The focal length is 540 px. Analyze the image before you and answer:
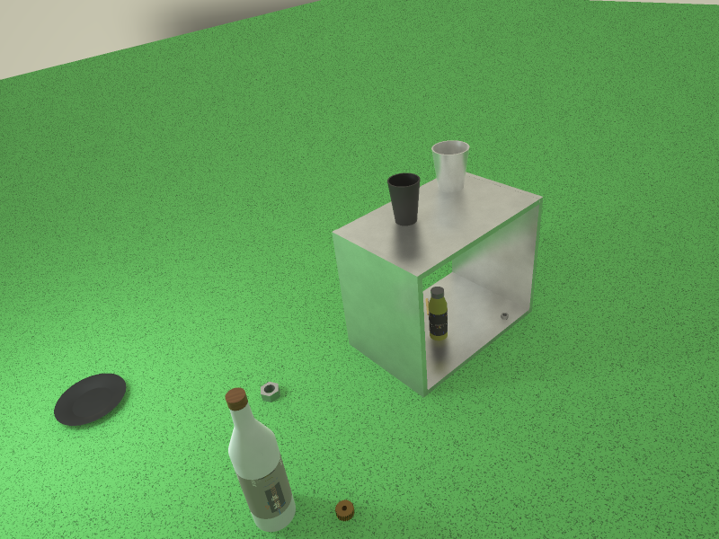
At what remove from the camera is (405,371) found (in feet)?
3.776

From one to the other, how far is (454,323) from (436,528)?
51.3cm

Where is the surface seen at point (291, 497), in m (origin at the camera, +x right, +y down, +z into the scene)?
(-0.118, 0.395, 0.936)

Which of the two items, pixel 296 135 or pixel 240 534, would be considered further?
pixel 296 135

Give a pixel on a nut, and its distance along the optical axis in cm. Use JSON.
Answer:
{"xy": [270, 388], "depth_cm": 119.9}

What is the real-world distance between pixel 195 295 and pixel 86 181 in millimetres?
1154

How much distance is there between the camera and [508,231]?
1.260m

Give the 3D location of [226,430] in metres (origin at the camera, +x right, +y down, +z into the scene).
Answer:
(-0.276, 0.336, 1.124)

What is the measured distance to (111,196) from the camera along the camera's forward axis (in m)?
2.178

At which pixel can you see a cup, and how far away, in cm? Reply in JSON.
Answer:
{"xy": [404, 198], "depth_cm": 107.2}

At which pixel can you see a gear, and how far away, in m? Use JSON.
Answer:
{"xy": [347, 508], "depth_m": 0.936}

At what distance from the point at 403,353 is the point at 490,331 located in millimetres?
262

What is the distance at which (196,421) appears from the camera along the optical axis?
1.153 m

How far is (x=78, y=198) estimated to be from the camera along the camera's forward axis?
219.1 cm

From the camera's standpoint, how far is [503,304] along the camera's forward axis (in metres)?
1.346

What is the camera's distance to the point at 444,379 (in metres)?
1.172

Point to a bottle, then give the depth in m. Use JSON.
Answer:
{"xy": [259, 466], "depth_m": 0.833}

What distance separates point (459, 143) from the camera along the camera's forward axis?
1210mm

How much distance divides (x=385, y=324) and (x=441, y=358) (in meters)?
0.178

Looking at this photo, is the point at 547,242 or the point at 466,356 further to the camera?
the point at 547,242

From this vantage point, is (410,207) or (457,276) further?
(457,276)
